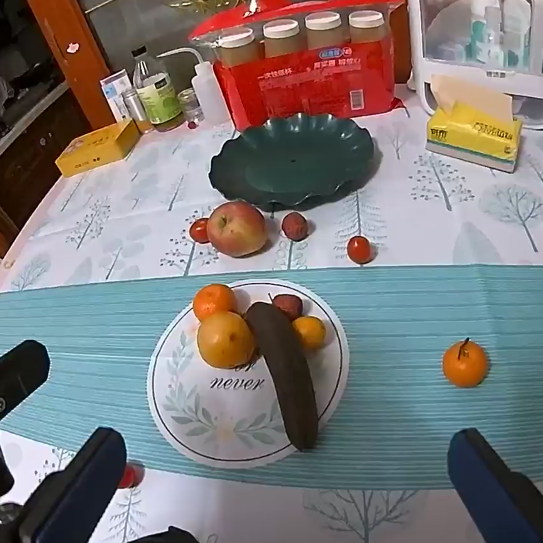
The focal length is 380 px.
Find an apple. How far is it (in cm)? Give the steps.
Pixel: (237, 228)
Endpoints: (208, 239), (265, 220)
Span in pixels = √((265 - 208)² + (239 - 220)²) = 60 px
Physical span ≈ 7.0 cm
Depth = focal length × physical span / span in pixels = 380 × 7.0 / 60 = 44.3 cm
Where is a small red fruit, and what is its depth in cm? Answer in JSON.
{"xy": [287, 305], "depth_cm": 37.0}
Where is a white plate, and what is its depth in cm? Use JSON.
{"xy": [223, 427], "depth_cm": 33.9}
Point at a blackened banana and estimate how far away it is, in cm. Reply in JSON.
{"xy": [286, 374], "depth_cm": 31.1}
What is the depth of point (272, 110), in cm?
57.8
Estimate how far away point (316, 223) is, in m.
0.464
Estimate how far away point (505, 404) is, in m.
0.294
